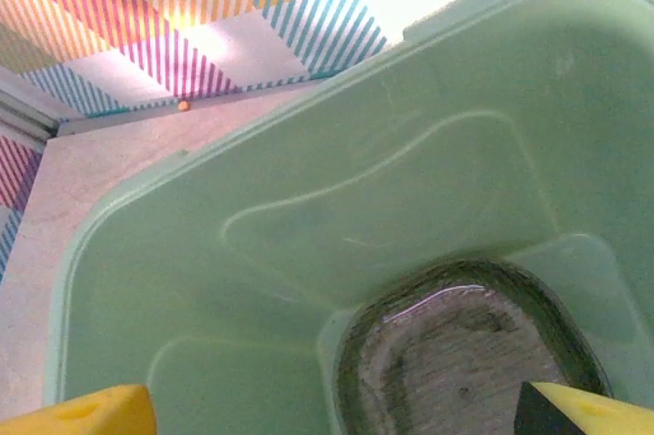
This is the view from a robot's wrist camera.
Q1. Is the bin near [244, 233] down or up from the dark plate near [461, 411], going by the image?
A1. Up.

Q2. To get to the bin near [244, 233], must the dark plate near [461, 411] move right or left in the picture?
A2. Left.

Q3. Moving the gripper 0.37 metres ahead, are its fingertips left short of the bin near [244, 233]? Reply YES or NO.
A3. NO.

